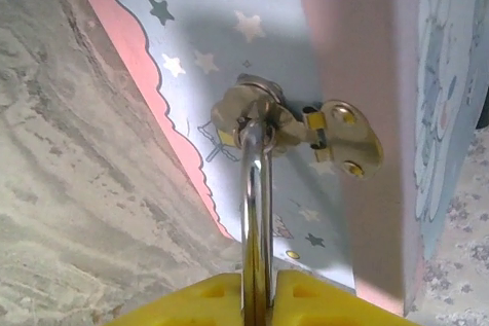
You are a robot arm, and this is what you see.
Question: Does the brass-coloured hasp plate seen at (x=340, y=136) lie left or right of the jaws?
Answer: right

